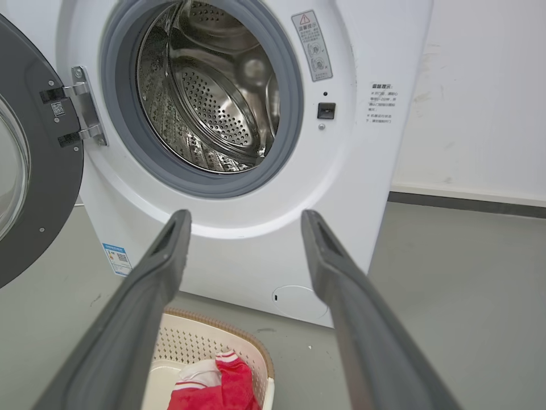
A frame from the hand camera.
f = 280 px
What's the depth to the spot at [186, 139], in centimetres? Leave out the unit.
73.6
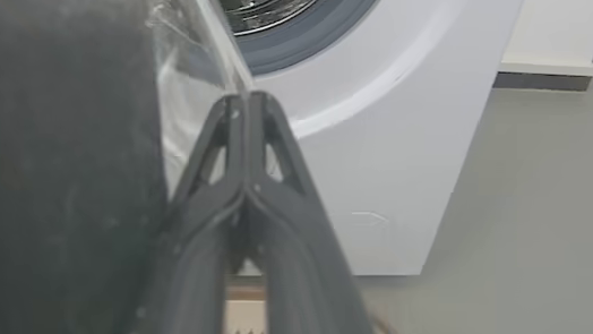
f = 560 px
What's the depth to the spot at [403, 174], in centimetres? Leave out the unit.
67.8
